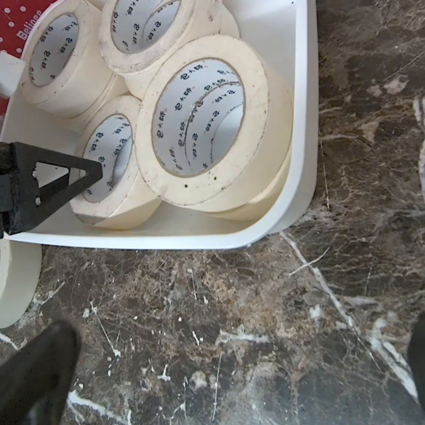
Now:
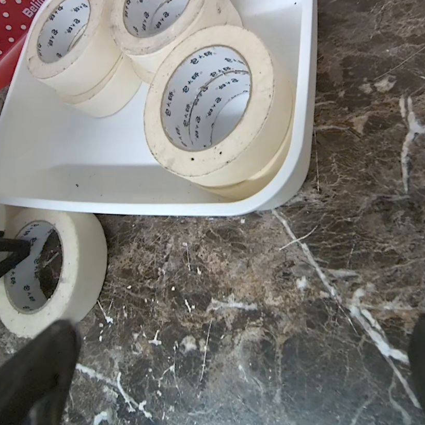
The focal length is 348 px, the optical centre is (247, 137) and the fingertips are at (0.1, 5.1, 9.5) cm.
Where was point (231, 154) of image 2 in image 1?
[226, 179]
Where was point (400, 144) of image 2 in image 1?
[417, 152]
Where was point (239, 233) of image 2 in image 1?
[246, 257]
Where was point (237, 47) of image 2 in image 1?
[228, 59]
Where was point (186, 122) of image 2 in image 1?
[181, 142]
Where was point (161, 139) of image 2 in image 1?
[153, 165]
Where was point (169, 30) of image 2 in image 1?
[159, 44]
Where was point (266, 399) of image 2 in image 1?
out of view
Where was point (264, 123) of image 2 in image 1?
[260, 143]
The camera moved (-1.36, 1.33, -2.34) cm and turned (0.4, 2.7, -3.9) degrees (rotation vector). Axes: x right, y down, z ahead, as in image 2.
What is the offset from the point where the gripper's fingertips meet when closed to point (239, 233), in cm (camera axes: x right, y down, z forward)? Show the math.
In image 1: (246, 257)
Lens distortion: small
Without the rotation = (246, 257) rotated by (-0.4, -2.7, 3.9) degrees = (221, 259)
Disparity in y = 259 − 233 = 26 px
Pixels from centre = 259 − 137 = 122 px
Depth = (focal length × move down − pixels from centre × move ahead) / disparity = (348 × 1.33 − 122 × (-2.34)) / 26 = (462.84 − (-285.48)) / 26 = 748.32 / 26 = 28.8 cm
Right of the camera ≈ -0.6 cm
Down from the camera ≈ 7.4 cm
Offset = (right, down, depth) − fingertips = (-0.6, 7.4, 28.8) − (0.1, 5.1, 9.5) = (-0.7, 2.3, 19.3) cm
Between the fingers? no
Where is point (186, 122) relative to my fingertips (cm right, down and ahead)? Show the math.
In image 1: (181, 142)
Lens distortion: small
Without the rotation = (181, 142) rotated by (-0.4, -2.7, 3.9) degrees = (164, 139)
Disparity in x = 164 − 186 = -22 px
Pixels from centre = 164 − 247 = -83 px
Depth = (focal length × move right − pixels from centre × move ahead) / disparity = (348 × (-1.36) − (-83) × (-2.34)) / (-22) = (-473.28 − 194.22) / (-22) = -667.5 / (-22) = 30.3 cm
Right of the camera = (x − centre x) × depth / focal length = (186 − 247) × 30.3 / 348 = -5.3 cm
Down from the camera = (y − centre y) × depth / focal length = (122 − 137) × 30.3 / 348 = -1.3 cm
Offset = (right, down, depth) − fingertips = (-5.3, -1.3, 30.3) − (0.1, 5.1, 9.5) = (-5.4, -6.4, 20.8) cm
Between the fingers? no
